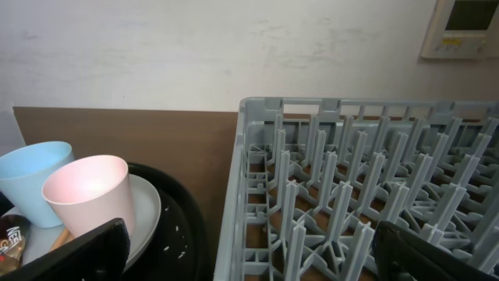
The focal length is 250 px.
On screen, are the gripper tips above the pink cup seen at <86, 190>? no
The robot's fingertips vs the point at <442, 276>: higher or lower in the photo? higher
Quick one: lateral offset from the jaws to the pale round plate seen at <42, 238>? 23.5cm to the left
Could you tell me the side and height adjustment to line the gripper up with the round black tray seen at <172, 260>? 7.9cm to the left and 15.2cm down
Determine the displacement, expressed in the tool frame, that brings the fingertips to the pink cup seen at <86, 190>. 18.2cm to the left, 9.8cm down and 16.0cm forward
